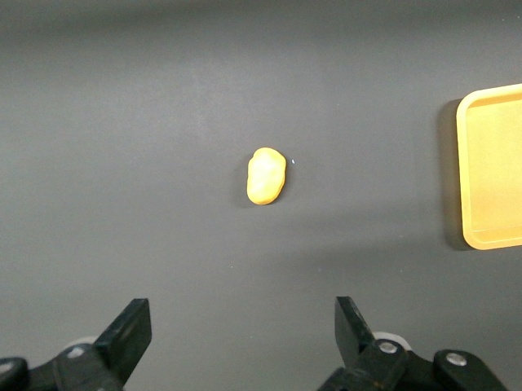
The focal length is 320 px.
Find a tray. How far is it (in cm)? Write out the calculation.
Position in the image: (488, 113)
Endpoints: (489, 89), (489, 248)
Span in the image = 248 - 89 = 159 px
True span ≈ 26.3 cm
Depth = focal length * true span / span in the image = 320 * 26.3 / 159 = 52.9 cm
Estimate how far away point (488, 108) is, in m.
0.52
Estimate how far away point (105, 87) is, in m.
0.54
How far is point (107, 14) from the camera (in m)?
0.52
